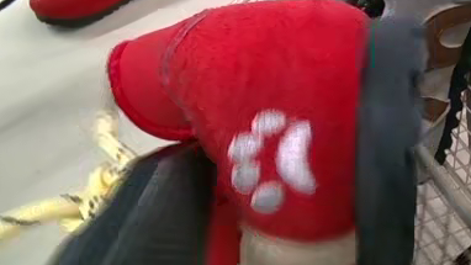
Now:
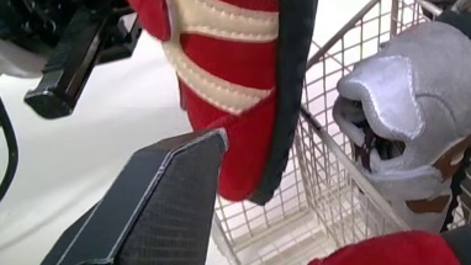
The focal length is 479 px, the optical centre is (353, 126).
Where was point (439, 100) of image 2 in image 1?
out of view
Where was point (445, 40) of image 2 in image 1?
out of view
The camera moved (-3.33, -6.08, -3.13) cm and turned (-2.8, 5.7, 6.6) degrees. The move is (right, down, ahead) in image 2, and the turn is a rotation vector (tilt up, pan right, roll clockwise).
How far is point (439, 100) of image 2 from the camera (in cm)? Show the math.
In image 1: out of view, so can't triangulate
Estimated depth ≈ 19.1 cm
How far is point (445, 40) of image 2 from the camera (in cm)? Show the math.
In image 1: out of view, so can't triangulate
Estimated depth ≈ 19.8 cm
